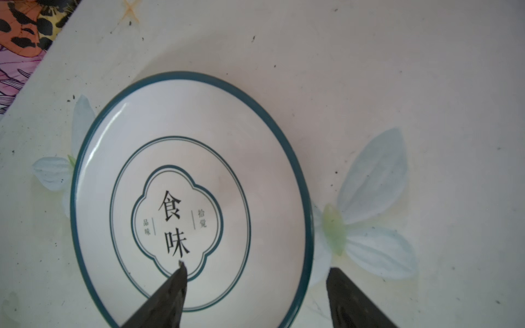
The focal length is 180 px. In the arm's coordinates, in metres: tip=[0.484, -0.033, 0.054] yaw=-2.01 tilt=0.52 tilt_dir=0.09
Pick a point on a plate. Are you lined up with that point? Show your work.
Plate: pixel (188, 188)
Where the gripper would land: (269, 250)
Offset right in the image: about -0.062 m
Offset up in the image: about 0.040 m
Image right, in the arm's axes = (cos(yaw), sin(yaw)) = (cos(-2.01), sin(-2.01)) = (-0.425, -0.905)
Image up, in the arm's axes = (-sin(yaw), cos(yaw)) = (0.905, -0.425)
Move = offset right * image right + offset up * image up = -0.062 * (-0.425, -0.905) + 0.040 * (0.905, -0.425) = (0.063, 0.039) m
New position = tip + move = (0.484, -0.033) + (0.063, 0.039) = (0.547, 0.006) m
Distance to move = sqrt(0.063^2 + 0.039^2) = 0.074 m
Lined up (within 0.02 m)? 0.074 >= 0.02, so no
